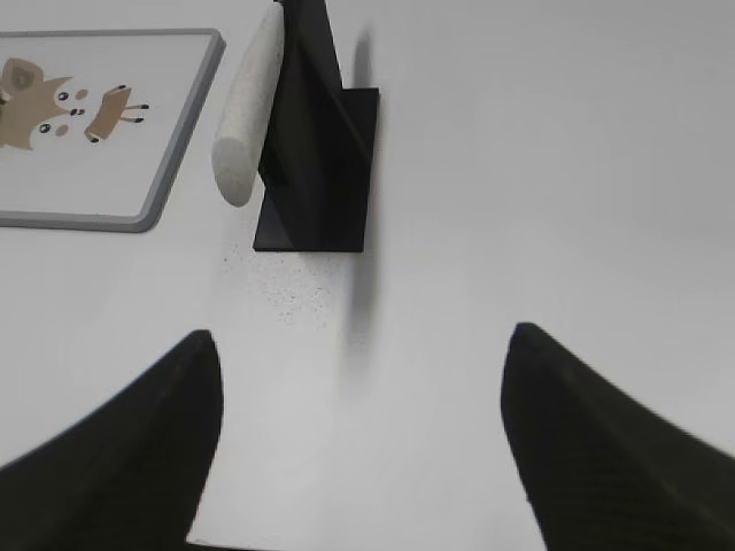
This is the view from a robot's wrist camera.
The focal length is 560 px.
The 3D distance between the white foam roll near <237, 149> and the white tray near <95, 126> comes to 29.0 cm.
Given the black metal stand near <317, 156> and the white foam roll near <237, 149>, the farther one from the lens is the black metal stand.
